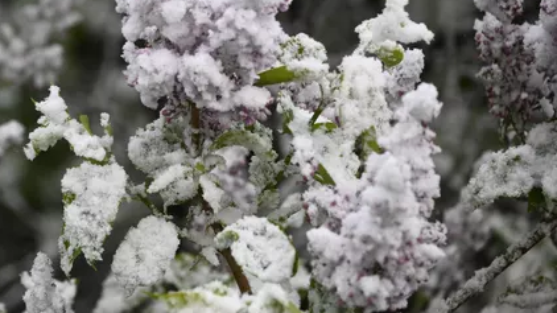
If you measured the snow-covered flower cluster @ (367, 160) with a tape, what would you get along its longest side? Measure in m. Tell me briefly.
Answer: Best guess, 0.166 metres.
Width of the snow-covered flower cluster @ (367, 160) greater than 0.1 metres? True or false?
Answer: False.
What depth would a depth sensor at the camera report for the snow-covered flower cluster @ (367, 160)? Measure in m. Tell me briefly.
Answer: Around 0.722 metres.
